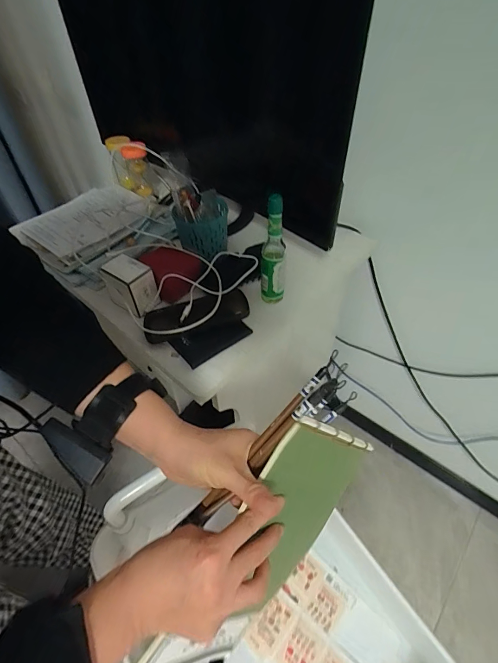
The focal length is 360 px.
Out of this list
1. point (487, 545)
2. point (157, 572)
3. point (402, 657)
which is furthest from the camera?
point (487, 545)

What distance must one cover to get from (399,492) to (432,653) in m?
0.814

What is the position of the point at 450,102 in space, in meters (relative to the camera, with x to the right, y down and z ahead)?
(0.191, -0.217, 0.336)

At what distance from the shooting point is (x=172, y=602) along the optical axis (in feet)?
0.861

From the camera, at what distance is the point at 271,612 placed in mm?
445

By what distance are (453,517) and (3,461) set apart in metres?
1.195

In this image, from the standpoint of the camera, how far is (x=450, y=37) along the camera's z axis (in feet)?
0.703

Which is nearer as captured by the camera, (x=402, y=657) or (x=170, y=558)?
(x=170, y=558)

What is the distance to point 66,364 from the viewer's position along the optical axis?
1.231 feet

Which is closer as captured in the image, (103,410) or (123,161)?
(103,410)

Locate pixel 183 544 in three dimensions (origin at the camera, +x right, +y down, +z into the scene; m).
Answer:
(-0.053, 0.171, 0.285)

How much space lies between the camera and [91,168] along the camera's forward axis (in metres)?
1.059

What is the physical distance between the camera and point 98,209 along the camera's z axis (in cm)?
74.2

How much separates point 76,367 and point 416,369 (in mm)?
808

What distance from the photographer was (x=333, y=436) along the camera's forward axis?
34.7cm

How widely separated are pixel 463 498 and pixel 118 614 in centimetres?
116.3

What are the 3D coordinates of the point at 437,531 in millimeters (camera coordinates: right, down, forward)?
(571, 609, 1081)

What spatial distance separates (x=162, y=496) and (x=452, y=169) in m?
0.605

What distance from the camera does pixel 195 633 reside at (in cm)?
27.0

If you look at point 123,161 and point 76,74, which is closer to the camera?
point 123,161

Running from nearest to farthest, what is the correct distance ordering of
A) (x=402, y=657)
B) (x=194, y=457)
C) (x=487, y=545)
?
(x=194, y=457)
(x=402, y=657)
(x=487, y=545)

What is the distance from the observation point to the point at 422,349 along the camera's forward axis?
2.882 ft

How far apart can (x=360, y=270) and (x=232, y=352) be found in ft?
1.363
